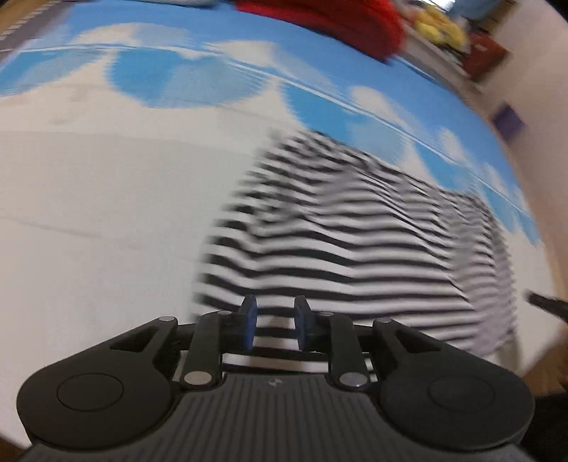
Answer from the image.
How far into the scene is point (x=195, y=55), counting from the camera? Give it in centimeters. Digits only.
31
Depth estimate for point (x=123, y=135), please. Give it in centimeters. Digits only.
21
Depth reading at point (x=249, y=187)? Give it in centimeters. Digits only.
24
